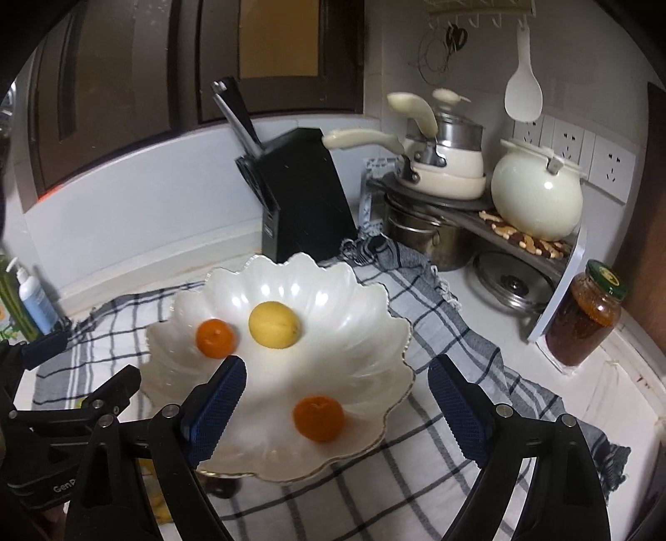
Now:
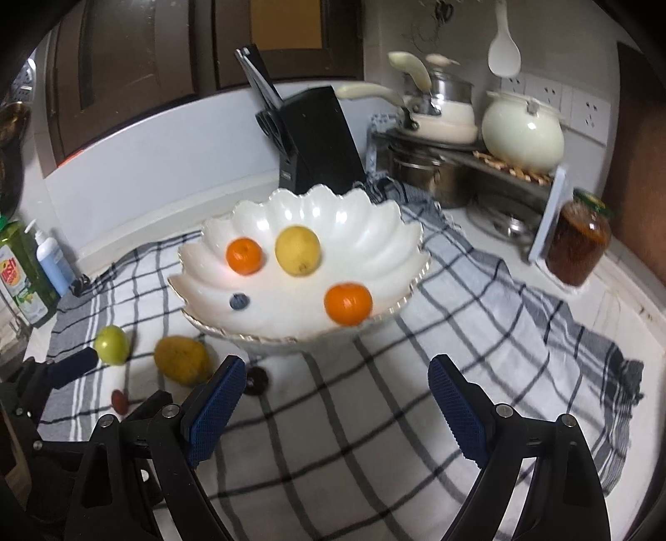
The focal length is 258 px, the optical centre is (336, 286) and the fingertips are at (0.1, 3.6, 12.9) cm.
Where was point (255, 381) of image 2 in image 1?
[224, 488]
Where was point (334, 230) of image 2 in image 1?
[313, 311]
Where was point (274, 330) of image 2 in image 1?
[240, 437]
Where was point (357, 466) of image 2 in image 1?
out of view
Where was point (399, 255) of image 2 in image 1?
[382, 363]
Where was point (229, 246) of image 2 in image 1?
[199, 329]
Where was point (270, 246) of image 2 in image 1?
[244, 323]
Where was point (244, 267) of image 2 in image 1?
[214, 351]
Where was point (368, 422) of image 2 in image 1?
[332, 534]
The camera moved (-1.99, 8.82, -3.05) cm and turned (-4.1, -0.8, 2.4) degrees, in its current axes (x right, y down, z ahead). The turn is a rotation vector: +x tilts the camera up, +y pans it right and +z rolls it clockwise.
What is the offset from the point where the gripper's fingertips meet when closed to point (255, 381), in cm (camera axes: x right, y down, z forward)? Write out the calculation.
Same point in image 1: (224, 488)
Lens distortion: too large to triangulate
Estimated depth ≈ 20.0 cm
Right of the camera ≈ -6.9 cm
Down from the camera ≈ 8.1 cm
From the fingertips = (right, down, depth) - fingertips = (-6.9, 8.1, 20.0) - (0.1, 3.6, 12.9) = (-7.0, 4.5, 7.1) cm
Is that point where the fingertips would close? no
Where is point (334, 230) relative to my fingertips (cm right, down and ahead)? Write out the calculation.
Same point in image 1: (313, 311)
Lens distortion: small
With the camera's turn undone = (313, 311) rotated by (4.1, 0.8, -2.4) degrees = (317, 293)
Parallax in y = 293 - 230 = 63 px
Pixels from centre = 293 - 286 = 7 px
Depth = (focal length · move down - pixels from centre · move ahead) / parallax = (258 · 8.82 - 7 · (-3.05)) / 63 = (2275.56 - (-21.35)) / 63 = 2296.91 / 63 = 36.5 cm
Right of the camera = (x - centre x) · depth / focal length = (334 - 336) · 36.5 / 258 = -0.3 cm
Down from the camera = (y - centre y) · depth / focal length = (230 - 286) · 36.5 / 258 = -7.9 cm
From the fingertips = (right, down, depth) - fingertips = (-0.3, -7.9, 36.5) - (0.1, 3.6, 12.9) = (-0.4, -11.5, 23.6) cm
Is that point where the fingertips would close? no
